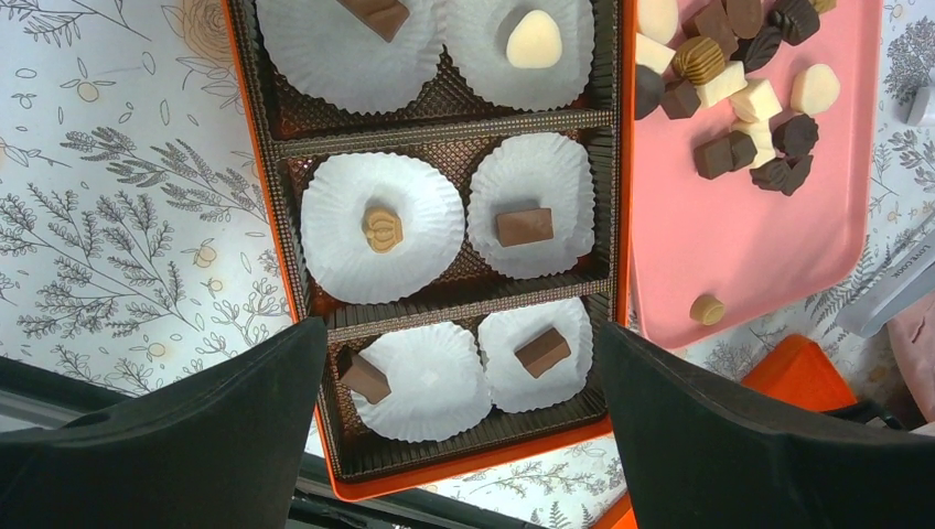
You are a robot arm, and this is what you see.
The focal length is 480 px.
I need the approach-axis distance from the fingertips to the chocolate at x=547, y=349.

9.1 centimetres

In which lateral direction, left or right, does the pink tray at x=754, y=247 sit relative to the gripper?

right

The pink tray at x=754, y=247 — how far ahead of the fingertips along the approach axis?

18.1 centimetres

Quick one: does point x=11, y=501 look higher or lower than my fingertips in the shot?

lower

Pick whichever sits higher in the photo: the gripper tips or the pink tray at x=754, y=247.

the pink tray at x=754, y=247

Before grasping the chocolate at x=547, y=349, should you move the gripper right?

yes

